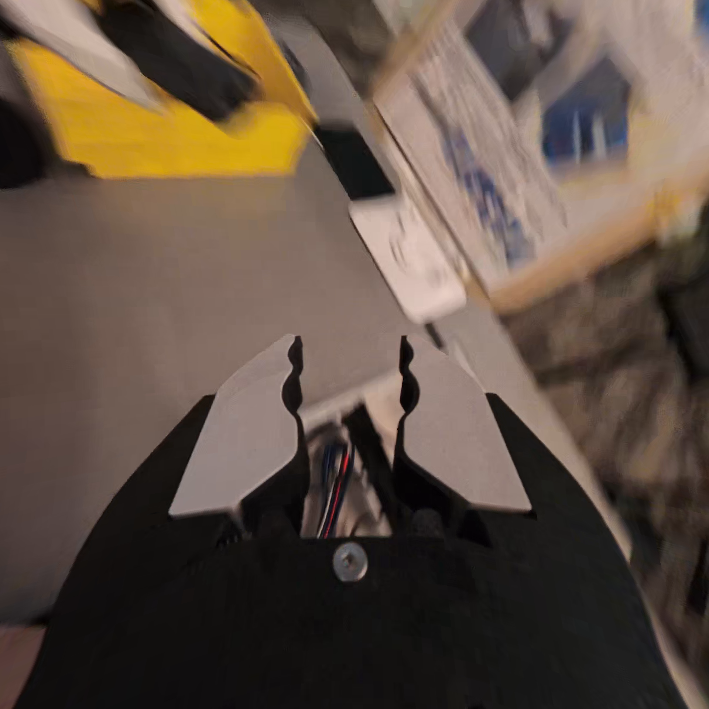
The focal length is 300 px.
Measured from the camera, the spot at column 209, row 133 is 14.7 inches away.
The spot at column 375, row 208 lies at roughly 21.6 inches from the camera.
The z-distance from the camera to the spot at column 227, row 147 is 15.9 inches.
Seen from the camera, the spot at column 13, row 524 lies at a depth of 9.6 inches.
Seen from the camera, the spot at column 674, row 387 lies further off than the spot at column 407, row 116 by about 78.2 inches.
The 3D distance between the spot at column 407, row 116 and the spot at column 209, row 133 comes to 9.9 inches.
